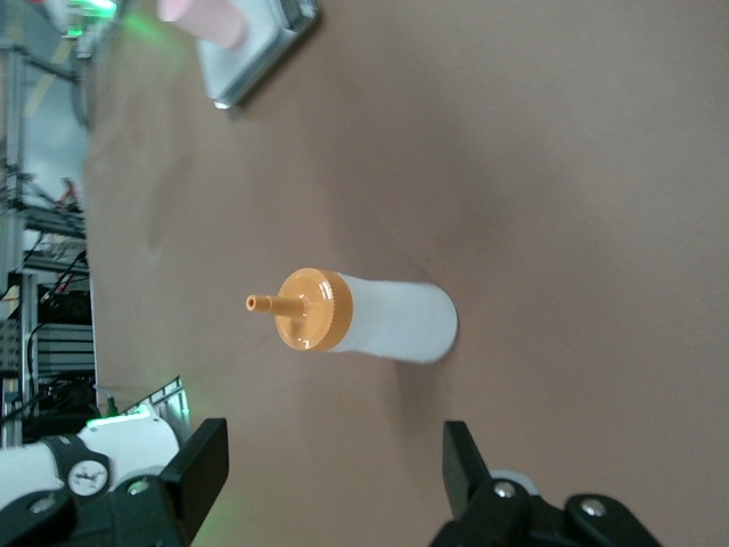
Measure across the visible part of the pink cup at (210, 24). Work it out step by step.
Real size ≈ 9.2 cm
Edges: (175, 24), (247, 24)
Size in the image = 247 - 175 = 72 px
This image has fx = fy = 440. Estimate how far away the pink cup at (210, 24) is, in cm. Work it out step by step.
Distance from the camera = focal length * real size / size in the image = 440 * 9.2 / 72 = 56.2 cm
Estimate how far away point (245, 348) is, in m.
0.551
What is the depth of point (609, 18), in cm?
34.5
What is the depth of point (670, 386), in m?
0.286
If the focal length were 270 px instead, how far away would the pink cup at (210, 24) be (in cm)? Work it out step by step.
Distance from the camera = focal length * real size / size in the image = 270 * 9.2 / 72 = 34.5 cm
